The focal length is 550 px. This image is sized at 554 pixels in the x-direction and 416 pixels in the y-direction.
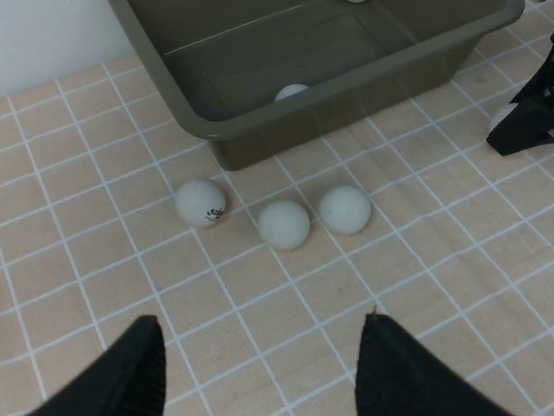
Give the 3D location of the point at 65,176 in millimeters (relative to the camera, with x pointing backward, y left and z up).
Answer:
(-473, 185, 27)

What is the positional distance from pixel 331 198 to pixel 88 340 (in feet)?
0.685

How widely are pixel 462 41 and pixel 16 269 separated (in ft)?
1.284

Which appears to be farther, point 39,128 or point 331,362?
point 39,128

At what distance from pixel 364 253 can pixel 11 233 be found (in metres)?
0.286

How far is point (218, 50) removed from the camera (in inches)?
22.01

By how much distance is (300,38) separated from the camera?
571mm

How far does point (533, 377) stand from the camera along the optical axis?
385 millimetres

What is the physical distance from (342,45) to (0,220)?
0.364 meters

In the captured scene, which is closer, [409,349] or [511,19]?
[409,349]

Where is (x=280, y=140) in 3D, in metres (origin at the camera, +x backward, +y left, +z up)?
(-0.457, -0.003, 0.056)

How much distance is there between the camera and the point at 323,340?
1.298ft

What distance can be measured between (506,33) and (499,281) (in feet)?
0.950

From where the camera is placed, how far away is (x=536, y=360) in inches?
15.42

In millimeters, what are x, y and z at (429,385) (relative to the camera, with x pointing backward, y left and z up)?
(-87, -24, -28)

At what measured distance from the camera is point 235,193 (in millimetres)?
465

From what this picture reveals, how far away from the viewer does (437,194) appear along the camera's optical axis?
0.468 m

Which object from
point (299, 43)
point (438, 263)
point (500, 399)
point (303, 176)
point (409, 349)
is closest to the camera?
point (409, 349)

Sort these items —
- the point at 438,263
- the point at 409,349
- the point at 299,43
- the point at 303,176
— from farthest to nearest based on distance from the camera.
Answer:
1. the point at 299,43
2. the point at 303,176
3. the point at 438,263
4. the point at 409,349

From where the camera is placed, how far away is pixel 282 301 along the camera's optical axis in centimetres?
41.2

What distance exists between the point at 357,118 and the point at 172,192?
18.0cm

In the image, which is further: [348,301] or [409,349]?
[348,301]

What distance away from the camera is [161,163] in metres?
0.483
